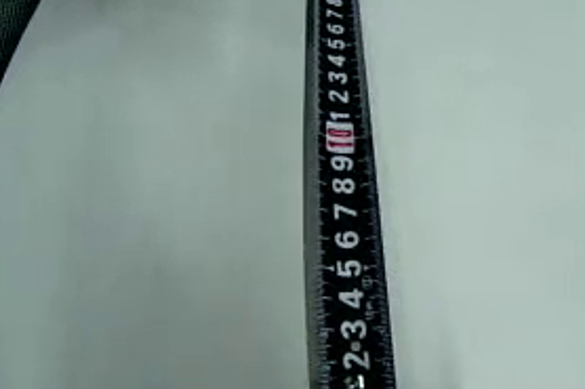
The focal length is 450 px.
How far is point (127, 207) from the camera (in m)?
0.165
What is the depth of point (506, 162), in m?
0.173
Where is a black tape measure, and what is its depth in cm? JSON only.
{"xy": [346, 251], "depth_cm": 14.6}
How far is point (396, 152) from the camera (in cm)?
17.4
